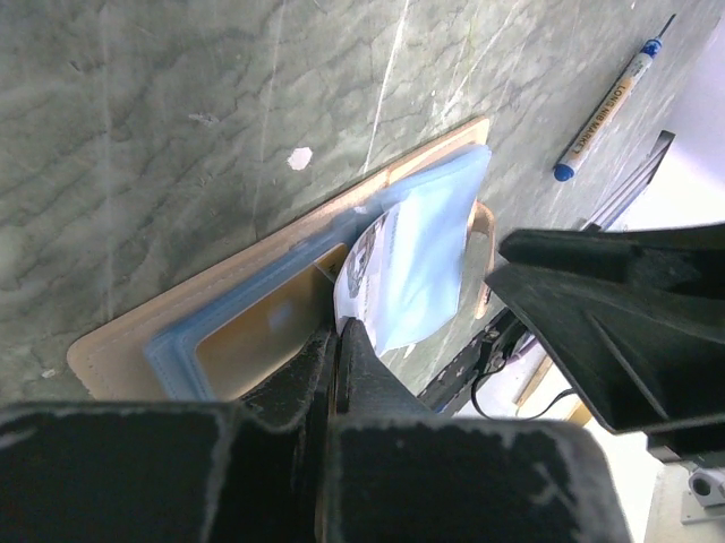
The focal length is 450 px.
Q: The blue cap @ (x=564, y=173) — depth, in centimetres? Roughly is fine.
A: Depth: 27 cm.
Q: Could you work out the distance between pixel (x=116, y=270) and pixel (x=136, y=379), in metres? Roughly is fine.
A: Roughly 0.03 m in a straight line.
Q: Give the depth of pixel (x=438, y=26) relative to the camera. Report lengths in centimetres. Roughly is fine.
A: The camera is 13 cm from pixel (x=438, y=26).
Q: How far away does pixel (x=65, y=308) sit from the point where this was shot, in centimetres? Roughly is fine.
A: About 9 cm from the camera.
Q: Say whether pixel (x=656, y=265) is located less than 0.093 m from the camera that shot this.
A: no
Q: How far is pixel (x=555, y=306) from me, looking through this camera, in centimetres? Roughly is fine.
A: Looks like 17 cm.
